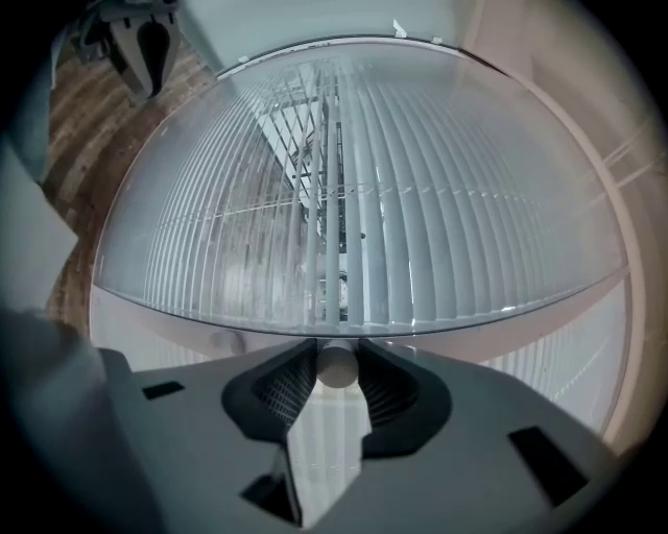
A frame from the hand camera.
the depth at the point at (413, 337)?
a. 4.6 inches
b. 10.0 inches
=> a
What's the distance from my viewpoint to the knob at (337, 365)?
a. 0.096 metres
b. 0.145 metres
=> a
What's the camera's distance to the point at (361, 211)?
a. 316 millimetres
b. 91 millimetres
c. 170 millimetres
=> c
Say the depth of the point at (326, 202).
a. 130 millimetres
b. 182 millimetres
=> b
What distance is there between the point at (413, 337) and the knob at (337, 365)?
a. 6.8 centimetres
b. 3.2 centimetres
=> a
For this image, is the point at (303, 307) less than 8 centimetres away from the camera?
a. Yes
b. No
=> b
